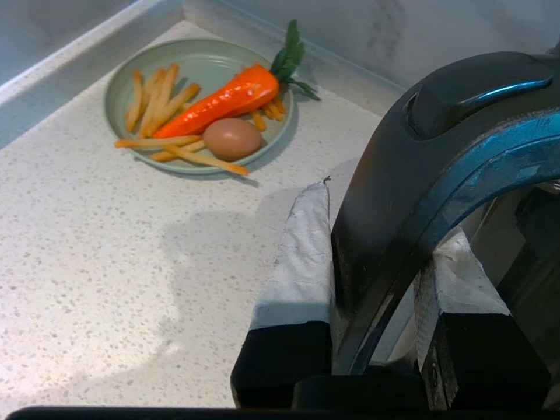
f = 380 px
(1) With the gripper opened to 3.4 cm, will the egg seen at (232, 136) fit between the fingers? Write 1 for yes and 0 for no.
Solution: 0
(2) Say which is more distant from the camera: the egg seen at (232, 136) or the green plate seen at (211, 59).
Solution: the green plate
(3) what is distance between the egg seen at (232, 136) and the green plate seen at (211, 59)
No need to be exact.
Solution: 14 cm
